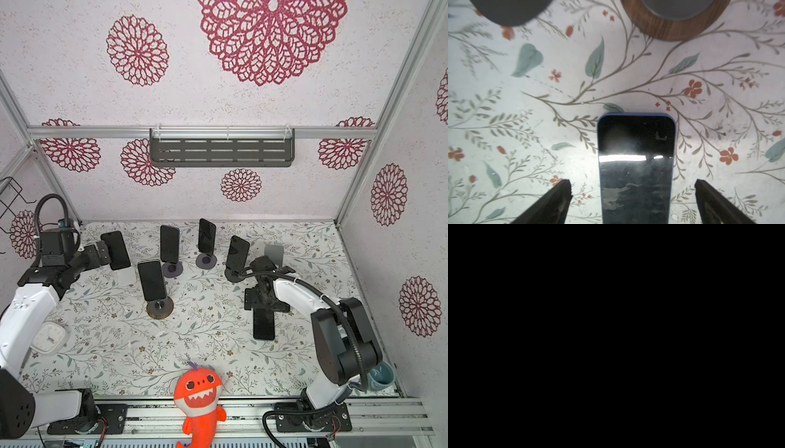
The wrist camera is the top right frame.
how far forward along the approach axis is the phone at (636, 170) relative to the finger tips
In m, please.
0.028 m
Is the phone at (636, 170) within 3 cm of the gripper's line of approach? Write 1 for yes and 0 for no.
1
